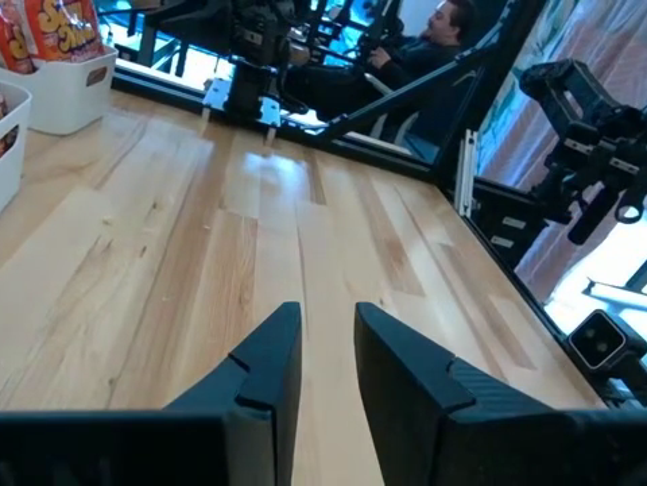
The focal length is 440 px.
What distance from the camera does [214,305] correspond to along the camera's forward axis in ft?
1.068

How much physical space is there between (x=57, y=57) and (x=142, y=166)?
0.442 feet

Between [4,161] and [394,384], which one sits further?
[4,161]

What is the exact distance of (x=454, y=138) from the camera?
0.779 metres

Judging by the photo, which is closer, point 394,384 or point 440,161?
point 394,384

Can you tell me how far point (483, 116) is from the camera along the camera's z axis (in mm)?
758

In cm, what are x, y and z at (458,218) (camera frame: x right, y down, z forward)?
(21.2, -3.9, 71.3)

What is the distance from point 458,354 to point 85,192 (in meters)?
0.367

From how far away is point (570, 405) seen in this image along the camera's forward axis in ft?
1.262

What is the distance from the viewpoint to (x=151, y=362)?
0.259m

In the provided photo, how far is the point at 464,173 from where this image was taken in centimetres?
75.4

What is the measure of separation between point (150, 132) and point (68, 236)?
27.3 centimetres

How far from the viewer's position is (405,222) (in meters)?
0.611

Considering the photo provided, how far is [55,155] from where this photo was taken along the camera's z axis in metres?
0.426

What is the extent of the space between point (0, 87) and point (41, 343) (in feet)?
0.726

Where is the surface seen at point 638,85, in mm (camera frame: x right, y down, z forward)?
(1844, -925, 2725)

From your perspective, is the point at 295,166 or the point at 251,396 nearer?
the point at 251,396
